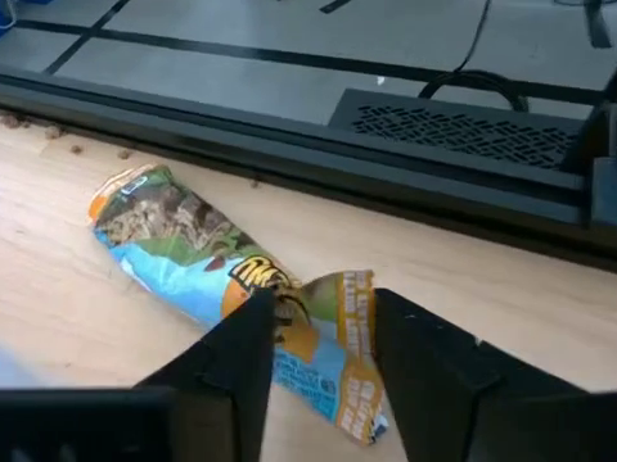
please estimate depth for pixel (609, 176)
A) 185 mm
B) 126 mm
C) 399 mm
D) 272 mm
B) 126 mm
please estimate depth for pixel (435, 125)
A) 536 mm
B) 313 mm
A) 536 mm
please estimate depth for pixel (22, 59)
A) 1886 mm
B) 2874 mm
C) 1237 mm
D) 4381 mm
A) 1886 mm
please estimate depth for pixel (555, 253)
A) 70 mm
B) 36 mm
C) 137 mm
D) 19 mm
C) 137 mm
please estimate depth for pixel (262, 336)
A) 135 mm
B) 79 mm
B) 79 mm
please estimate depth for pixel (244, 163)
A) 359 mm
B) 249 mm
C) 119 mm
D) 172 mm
D) 172 mm
